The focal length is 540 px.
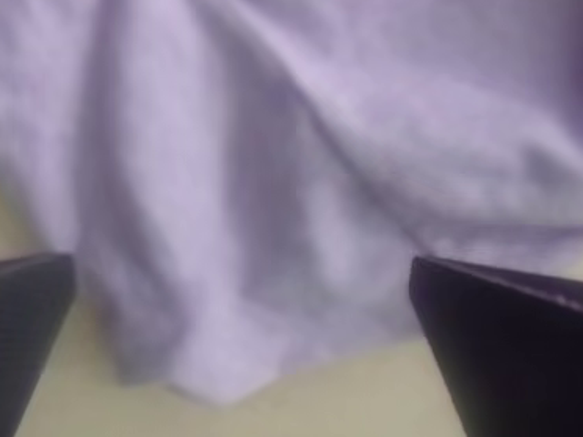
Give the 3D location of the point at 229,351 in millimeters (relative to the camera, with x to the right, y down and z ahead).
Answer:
(-19, 44, 172)

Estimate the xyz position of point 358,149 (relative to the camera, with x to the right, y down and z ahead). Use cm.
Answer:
(1.8, -1.9, 14.5)

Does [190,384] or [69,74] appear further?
[190,384]

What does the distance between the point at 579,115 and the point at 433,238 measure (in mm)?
59

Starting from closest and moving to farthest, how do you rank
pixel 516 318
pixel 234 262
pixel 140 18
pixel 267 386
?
pixel 516 318 → pixel 140 18 → pixel 234 262 → pixel 267 386

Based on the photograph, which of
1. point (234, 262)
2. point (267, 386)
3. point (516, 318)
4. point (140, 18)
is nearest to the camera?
point (516, 318)

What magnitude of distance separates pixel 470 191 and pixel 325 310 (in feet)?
0.198

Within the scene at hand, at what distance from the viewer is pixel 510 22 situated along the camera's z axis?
0.140m

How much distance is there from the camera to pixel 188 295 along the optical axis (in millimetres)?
160

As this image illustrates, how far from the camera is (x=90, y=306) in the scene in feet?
0.608

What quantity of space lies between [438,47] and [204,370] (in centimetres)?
12.2

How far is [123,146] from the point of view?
0.142 meters

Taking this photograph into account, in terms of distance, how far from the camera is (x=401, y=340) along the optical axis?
0.184 m

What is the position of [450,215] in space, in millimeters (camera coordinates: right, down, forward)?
(46, 0, 152)

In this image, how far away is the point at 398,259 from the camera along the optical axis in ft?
0.544

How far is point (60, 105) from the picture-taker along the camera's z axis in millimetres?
142

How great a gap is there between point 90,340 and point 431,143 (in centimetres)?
14.1

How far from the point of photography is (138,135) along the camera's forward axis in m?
0.141

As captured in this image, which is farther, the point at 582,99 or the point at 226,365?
the point at 226,365

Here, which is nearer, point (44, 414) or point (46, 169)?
point (46, 169)

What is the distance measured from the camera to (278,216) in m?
0.159

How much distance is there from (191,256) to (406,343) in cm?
8.3

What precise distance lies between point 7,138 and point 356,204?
0.342 feet
